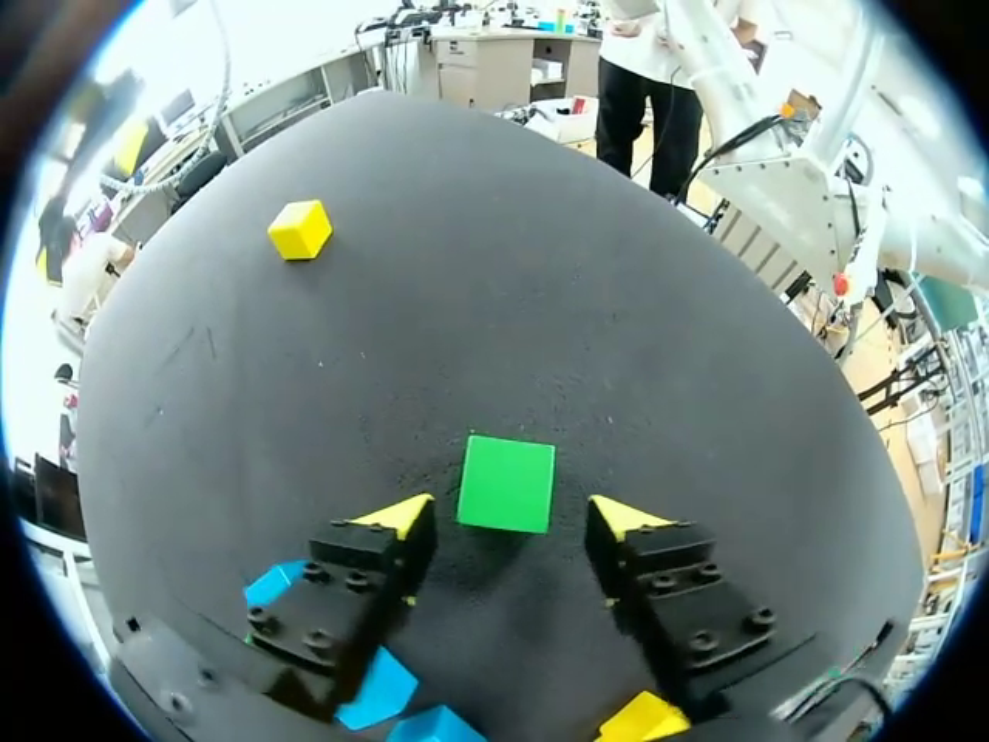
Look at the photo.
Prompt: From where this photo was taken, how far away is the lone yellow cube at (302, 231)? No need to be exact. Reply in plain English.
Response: Close to 160 mm.

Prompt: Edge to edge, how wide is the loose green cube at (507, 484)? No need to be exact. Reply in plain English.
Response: 31 mm or so.

